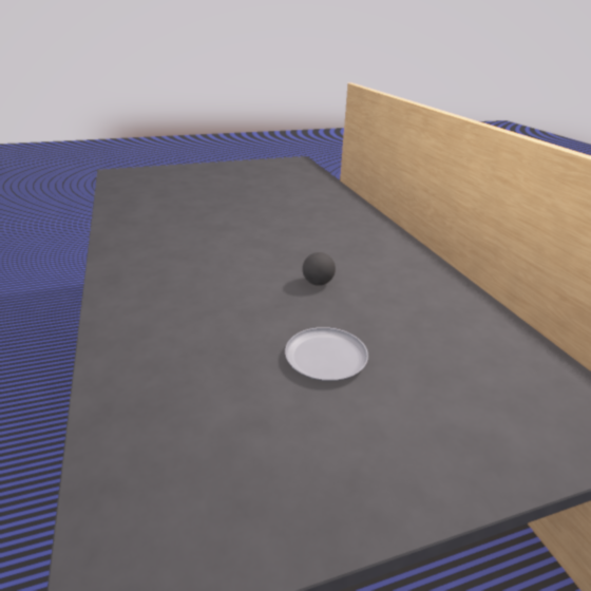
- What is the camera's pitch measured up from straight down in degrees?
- around 58°
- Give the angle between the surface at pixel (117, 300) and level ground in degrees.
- around 0°
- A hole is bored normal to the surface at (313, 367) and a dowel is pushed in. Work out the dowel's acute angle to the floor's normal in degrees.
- around 0°
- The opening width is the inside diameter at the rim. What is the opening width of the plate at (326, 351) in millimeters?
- around 139 mm
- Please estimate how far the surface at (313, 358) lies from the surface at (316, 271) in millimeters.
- around 237 mm
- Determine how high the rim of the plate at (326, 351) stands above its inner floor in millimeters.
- around 11 mm
